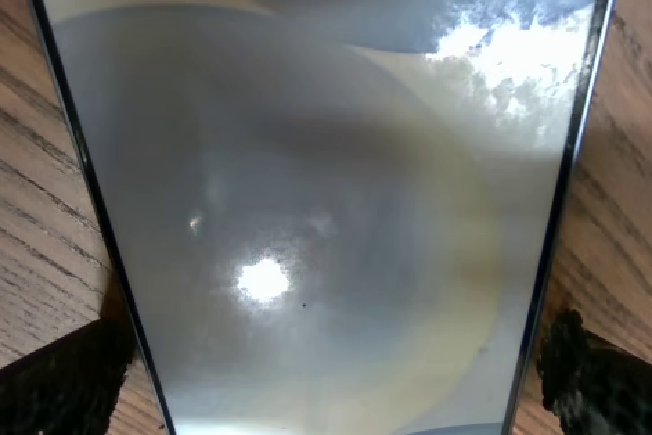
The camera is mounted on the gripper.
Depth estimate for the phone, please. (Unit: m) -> approximately 0.065 m
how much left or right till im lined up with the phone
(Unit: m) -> 0.001 m left
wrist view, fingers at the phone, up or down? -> up
